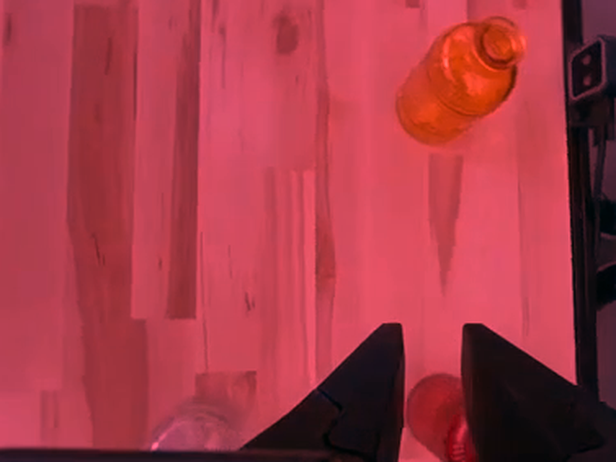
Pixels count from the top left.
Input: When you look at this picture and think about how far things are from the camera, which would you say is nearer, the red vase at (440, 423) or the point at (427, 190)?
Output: The red vase at (440, 423).
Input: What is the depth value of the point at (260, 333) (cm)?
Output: Around 40.8 cm.
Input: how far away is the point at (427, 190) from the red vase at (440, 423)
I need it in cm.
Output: Around 18.9 cm.
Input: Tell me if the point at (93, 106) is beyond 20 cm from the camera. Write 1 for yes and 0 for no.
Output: 1
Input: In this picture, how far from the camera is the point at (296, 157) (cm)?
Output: Around 42.7 cm.
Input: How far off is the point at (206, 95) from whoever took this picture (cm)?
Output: Around 42.5 cm.
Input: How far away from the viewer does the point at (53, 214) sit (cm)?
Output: Around 40.4 cm.
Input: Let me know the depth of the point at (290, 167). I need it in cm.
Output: Around 42.5 cm.
